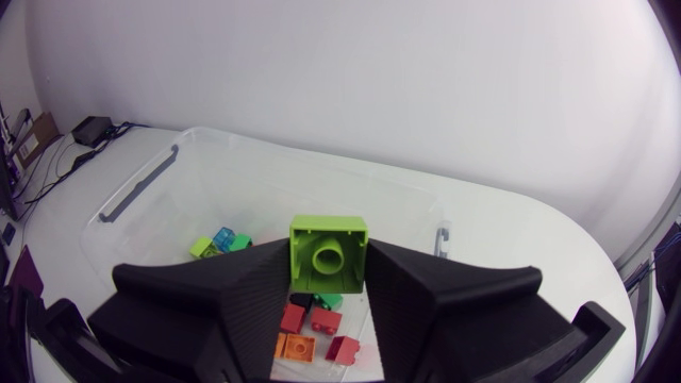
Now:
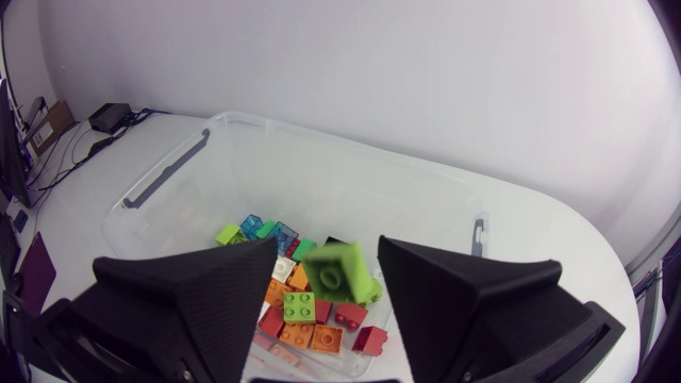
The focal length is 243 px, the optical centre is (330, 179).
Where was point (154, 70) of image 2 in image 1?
[133, 83]
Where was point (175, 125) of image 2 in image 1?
[153, 138]
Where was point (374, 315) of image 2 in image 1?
[346, 324]
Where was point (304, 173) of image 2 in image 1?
[269, 186]
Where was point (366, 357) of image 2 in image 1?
[340, 367]
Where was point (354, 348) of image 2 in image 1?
[327, 357]
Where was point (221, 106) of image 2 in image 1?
[197, 119]
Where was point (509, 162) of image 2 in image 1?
[485, 166]
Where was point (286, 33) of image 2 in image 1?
[258, 45]
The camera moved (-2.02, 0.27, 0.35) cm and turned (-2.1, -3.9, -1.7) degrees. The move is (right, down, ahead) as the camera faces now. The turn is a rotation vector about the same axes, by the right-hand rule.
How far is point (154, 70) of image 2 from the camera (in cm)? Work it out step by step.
In image 1: (133, 83)
Lens distortion: too large to triangulate
Estimated depth: about 52.4 cm
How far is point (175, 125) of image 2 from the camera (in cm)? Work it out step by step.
In image 1: (153, 138)
Lens distortion: too large to triangulate
Estimated depth: about 56.7 cm
